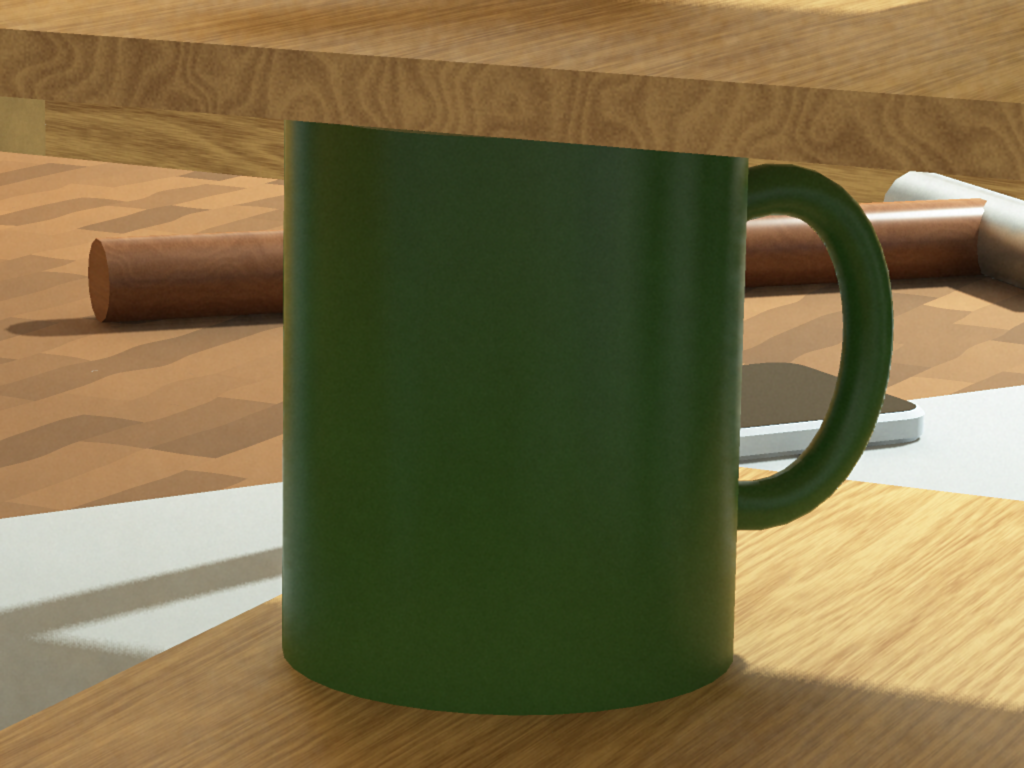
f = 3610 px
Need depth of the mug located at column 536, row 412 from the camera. 63.9 centimeters
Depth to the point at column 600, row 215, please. 63.4 centimeters
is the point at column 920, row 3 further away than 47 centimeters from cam yes
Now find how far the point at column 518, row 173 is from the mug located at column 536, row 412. 4.3 centimeters
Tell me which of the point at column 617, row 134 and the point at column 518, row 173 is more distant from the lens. the point at column 518, row 173
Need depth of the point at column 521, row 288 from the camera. 63.4 centimeters
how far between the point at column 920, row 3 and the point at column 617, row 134 11.8 centimeters
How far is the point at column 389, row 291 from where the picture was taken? 64.0 centimeters
